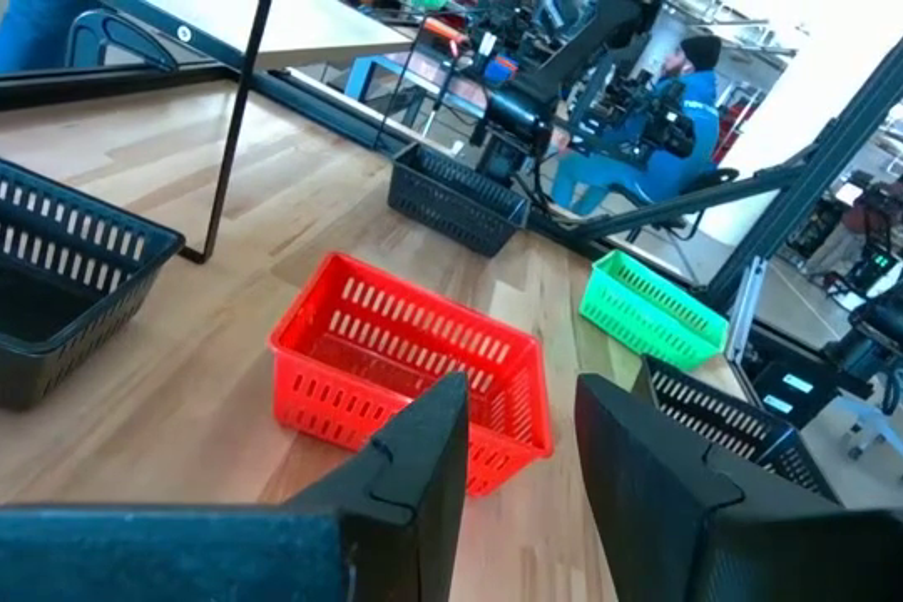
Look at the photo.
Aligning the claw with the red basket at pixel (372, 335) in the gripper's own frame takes 8.7 centimetres left and 9.1 centimetres down.
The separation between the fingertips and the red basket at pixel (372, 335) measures 27.8 centimetres.
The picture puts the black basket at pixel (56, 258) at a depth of 29.2 centimetres.
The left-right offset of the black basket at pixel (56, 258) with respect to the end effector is 24.3 centimetres left.
